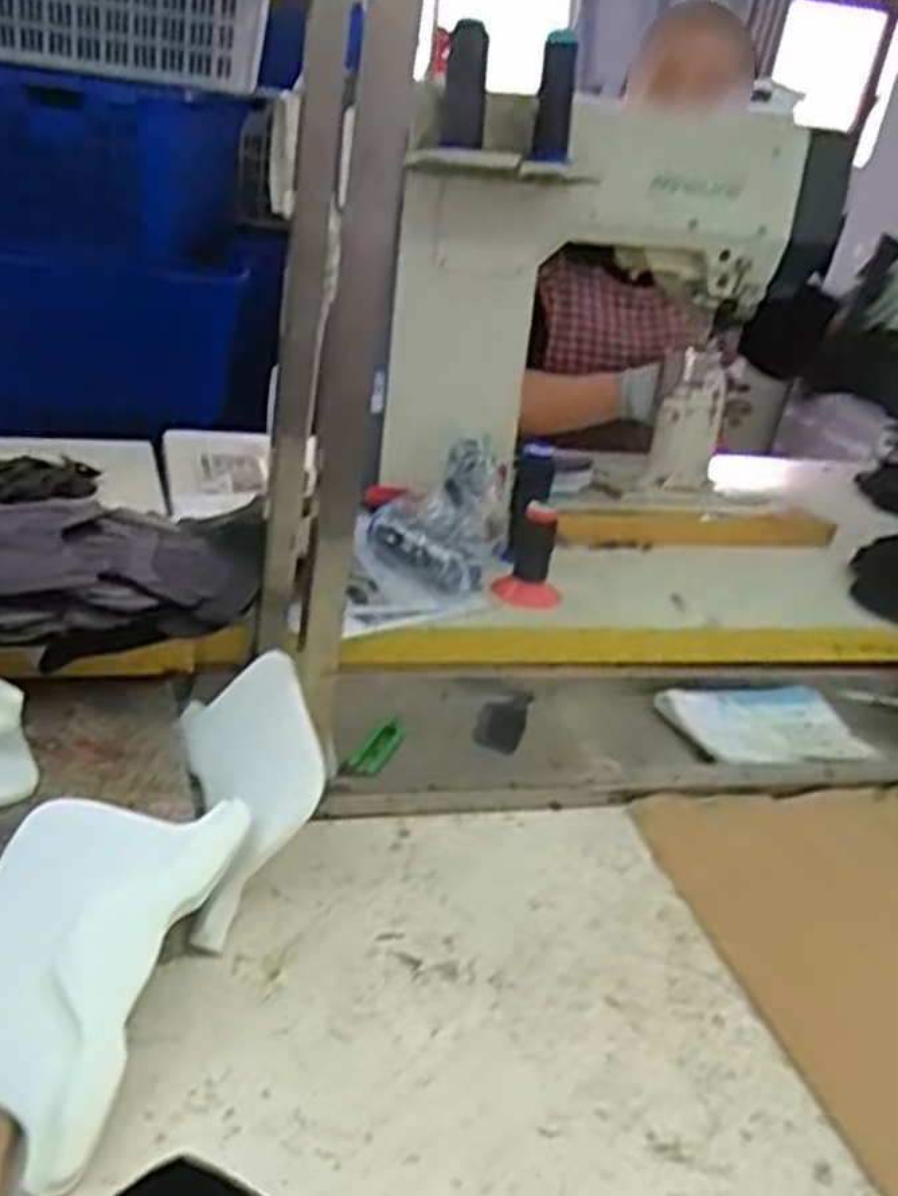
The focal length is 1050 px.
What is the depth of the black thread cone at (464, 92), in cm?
98.4
